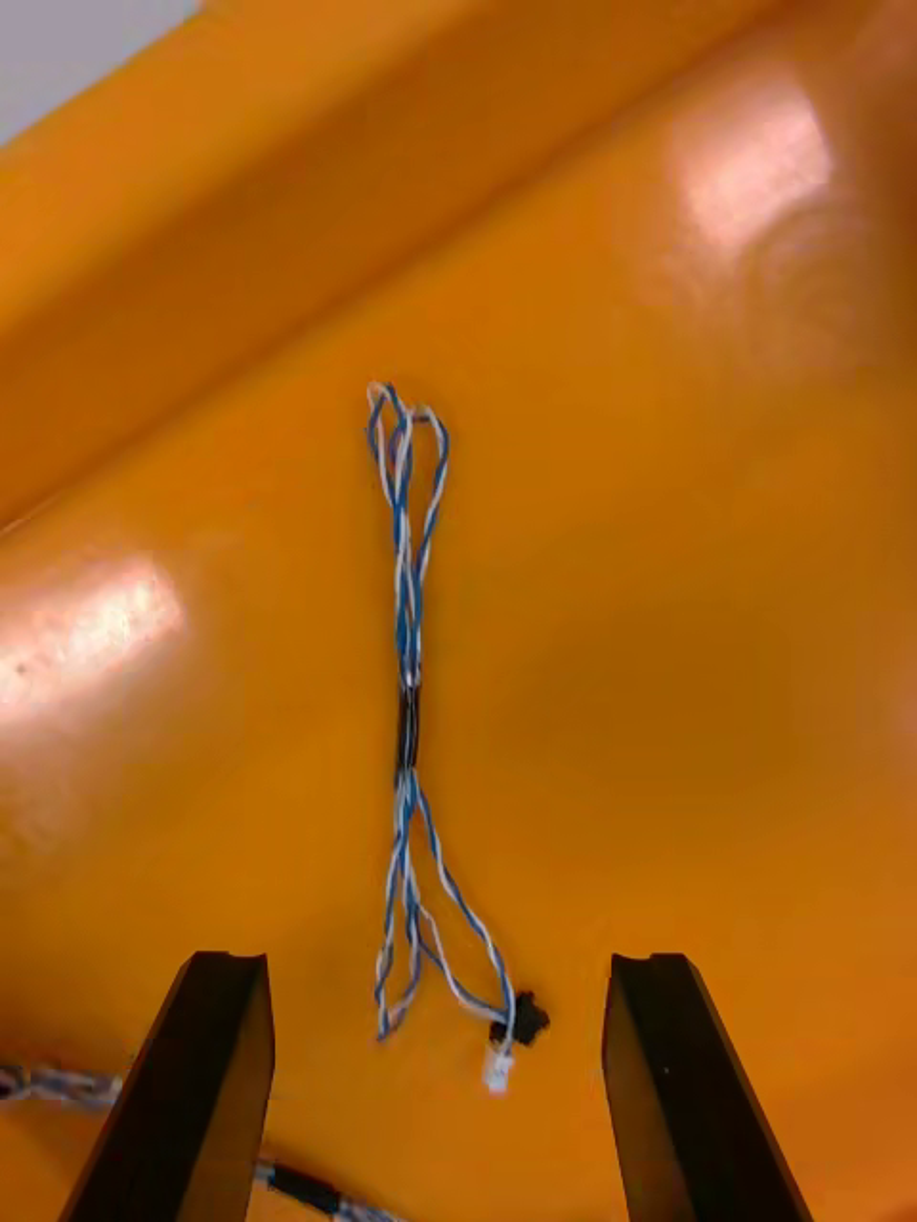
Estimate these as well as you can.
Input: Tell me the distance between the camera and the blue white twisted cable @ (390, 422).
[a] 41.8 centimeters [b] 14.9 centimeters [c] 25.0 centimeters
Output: [b] 14.9 centimeters
